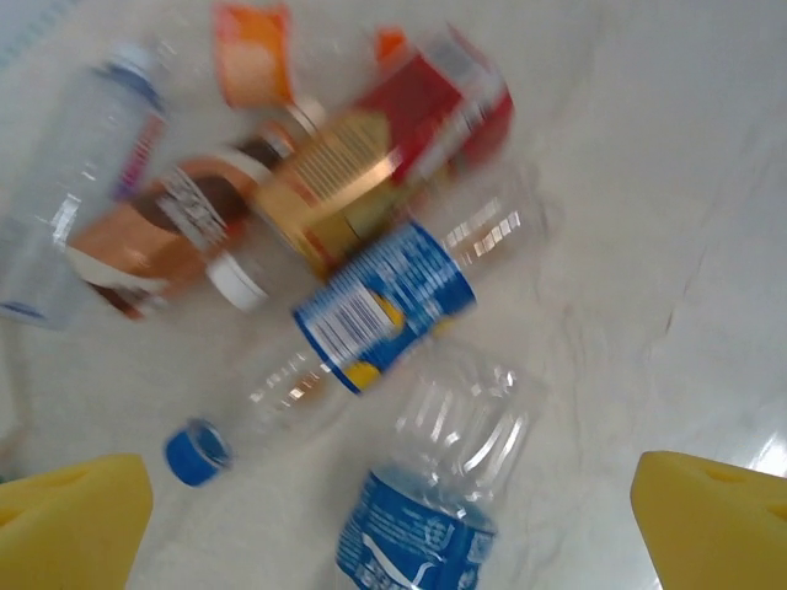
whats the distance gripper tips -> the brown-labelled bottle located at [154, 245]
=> 8.2 in.
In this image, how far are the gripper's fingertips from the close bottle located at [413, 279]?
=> 5.6 in.
